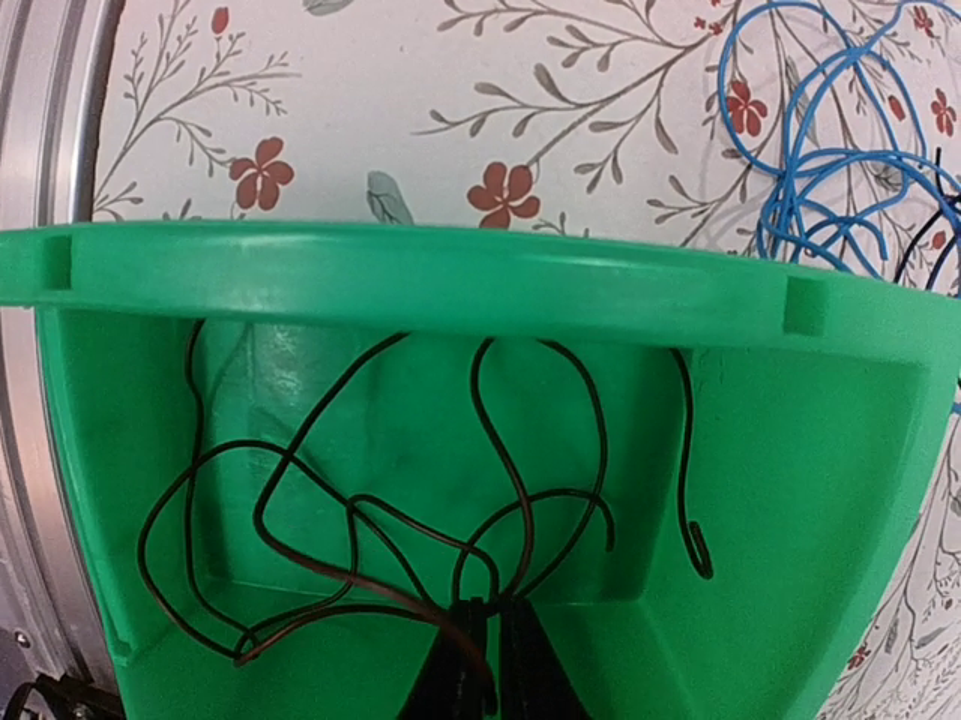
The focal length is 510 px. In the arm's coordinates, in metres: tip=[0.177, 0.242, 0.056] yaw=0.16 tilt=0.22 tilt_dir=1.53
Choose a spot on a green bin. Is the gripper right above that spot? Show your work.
Green bin: at (826, 371)
Going straight down, the gripper lands at: (480, 507)
Offset right in the picture: about 0.059 m
Offset up in the picture: about 0.051 m
Picture right, in the arm's axes = (cos(yaw), sin(yaw)) = (cos(0.16), sin(0.16)) = (0.987, 0.159)
Picture up, in the arm's axes = (-sin(yaw), cos(yaw)) = (-0.159, 0.987)
Move = offset right * picture right + offset up * picture up = 0.059 * (0.987, 0.159) + 0.051 * (-0.159, 0.987) = (0.050, 0.060) m
Target = tip + move = (0.177, 0.242) + (0.050, 0.060) = (0.227, 0.302) m
Distance to move = sqrt(0.050^2 + 0.060^2) = 0.078 m
Lined up (within 0.02 m)? 0.078 >= 0.02, so no
